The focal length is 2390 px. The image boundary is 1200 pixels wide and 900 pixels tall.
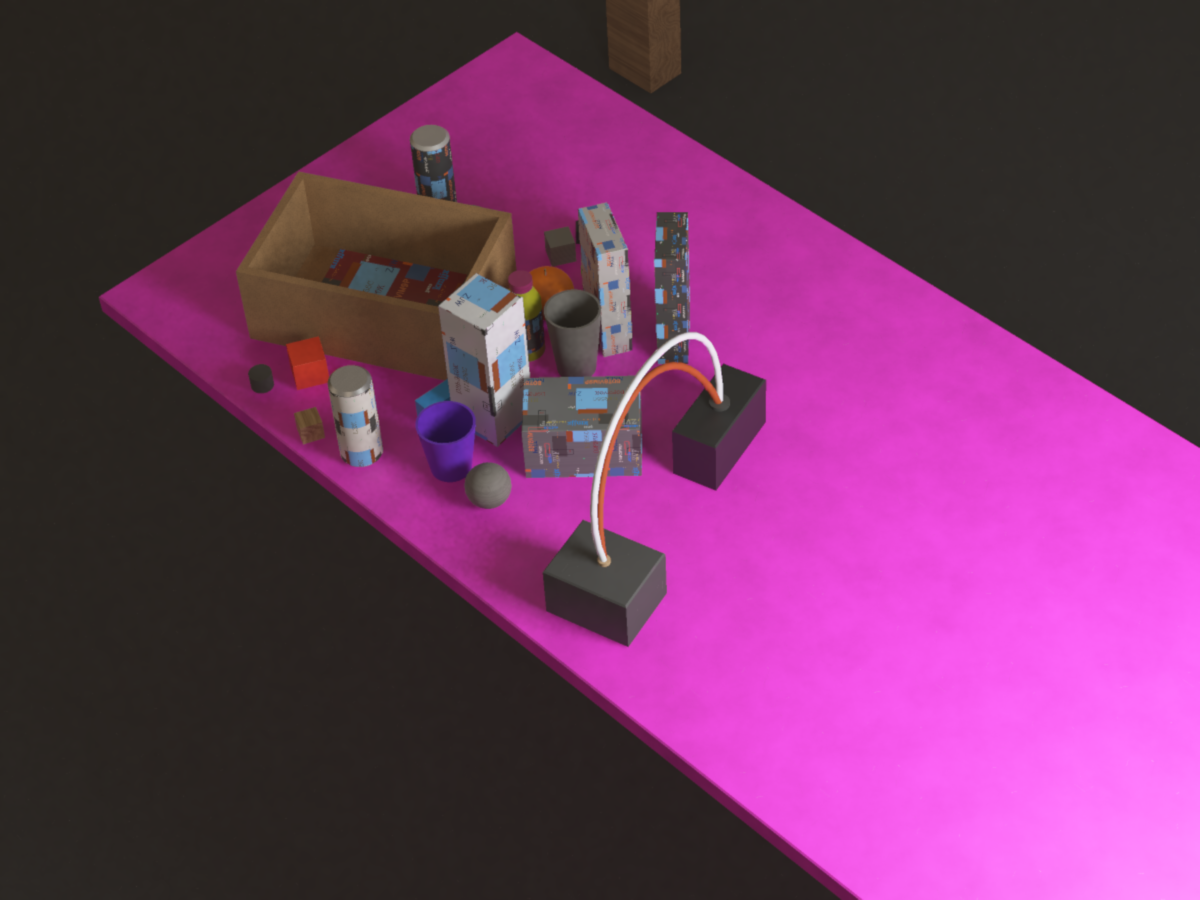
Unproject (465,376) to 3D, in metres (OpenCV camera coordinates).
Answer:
(-0.164, -0.090, 2.917)

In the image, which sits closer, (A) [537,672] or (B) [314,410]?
(B) [314,410]

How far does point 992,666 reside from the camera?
106.81 inches

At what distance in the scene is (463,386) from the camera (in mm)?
2935

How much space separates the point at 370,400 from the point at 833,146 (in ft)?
6.261

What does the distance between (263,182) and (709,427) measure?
6.348 feet

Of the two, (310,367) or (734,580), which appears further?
(310,367)

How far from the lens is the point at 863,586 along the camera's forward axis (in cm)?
279.9

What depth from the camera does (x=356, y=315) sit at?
9.908 feet

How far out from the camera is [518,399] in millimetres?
2962

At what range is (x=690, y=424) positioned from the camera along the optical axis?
287.6cm

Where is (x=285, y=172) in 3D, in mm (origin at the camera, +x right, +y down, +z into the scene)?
(-605, -533, 4593)

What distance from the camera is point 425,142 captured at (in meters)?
3.168

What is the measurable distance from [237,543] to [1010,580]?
159.2 centimetres

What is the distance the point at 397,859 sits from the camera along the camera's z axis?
3.534 meters

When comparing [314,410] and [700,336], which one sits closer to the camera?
[700,336]

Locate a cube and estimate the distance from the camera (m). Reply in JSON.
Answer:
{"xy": [560, 246], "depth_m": 3.168}

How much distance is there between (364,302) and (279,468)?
1.126 metres

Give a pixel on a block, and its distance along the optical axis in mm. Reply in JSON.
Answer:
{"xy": [309, 425], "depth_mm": 2973}
